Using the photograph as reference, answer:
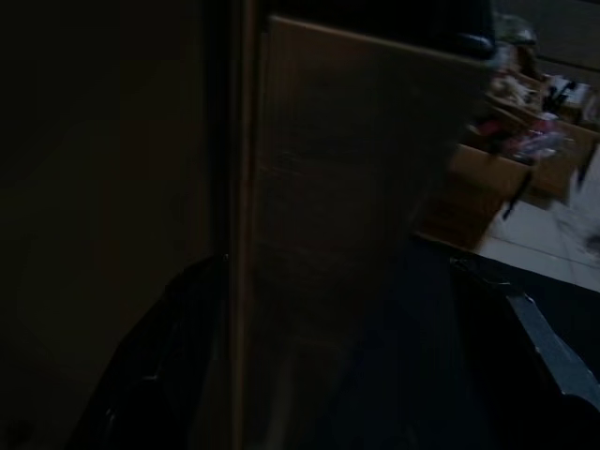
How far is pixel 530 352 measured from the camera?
0.232 ft

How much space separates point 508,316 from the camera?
0.08 meters

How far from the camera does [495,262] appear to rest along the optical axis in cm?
105.6

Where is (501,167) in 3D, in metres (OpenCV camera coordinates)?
(0.494, -0.139, 0.948)

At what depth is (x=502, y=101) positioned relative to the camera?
0.96m

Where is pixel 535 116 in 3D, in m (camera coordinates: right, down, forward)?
(0.583, -0.266, 0.953)

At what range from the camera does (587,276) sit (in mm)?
1058

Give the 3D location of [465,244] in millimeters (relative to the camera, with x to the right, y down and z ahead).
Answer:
(470, 60, 1102)

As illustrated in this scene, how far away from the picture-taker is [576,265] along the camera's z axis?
1077 millimetres

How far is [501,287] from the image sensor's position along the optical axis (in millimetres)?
86

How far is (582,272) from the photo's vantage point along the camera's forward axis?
106.4cm

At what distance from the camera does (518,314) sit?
77 millimetres
